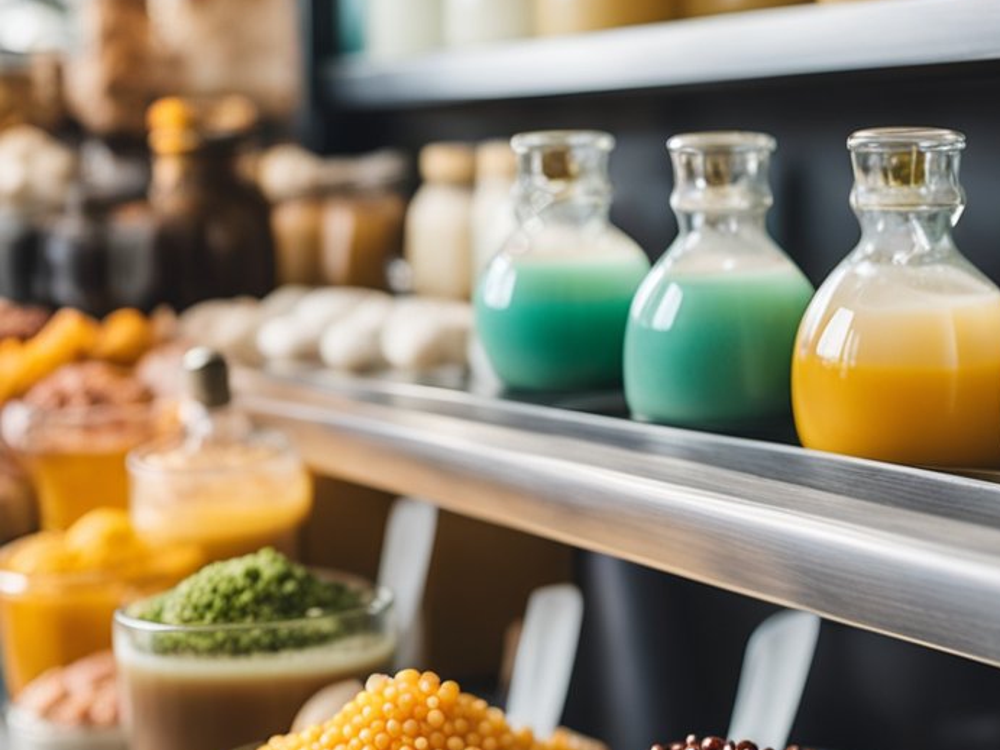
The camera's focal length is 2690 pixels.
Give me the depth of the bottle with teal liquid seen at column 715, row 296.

The camera is 1.47 m from the bottle with teal liquid seen at column 715, row 296.

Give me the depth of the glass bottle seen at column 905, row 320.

That's 1.33 m.

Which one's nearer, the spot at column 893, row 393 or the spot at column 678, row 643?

The closer one is the spot at column 893, row 393.

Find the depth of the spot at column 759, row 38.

1.53 m from the camera.

